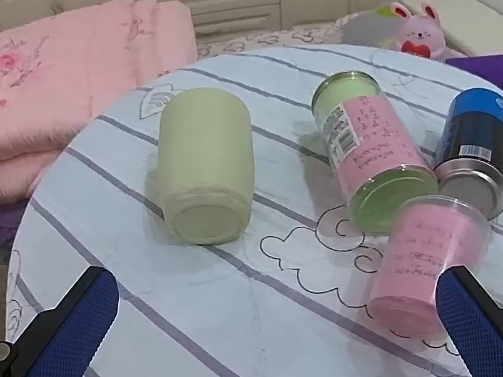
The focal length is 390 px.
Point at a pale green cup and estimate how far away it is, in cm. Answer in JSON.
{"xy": [204, 166], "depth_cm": 25.8}
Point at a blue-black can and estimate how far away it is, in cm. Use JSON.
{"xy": [477, 150], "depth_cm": 24.8}
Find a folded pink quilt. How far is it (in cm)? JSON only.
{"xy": [32, 97], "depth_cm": 81.0}
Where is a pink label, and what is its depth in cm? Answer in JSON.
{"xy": [367, 154], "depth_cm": 25.5}
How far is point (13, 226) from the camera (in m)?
0.836
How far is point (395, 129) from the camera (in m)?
0.268
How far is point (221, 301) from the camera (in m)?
0.240
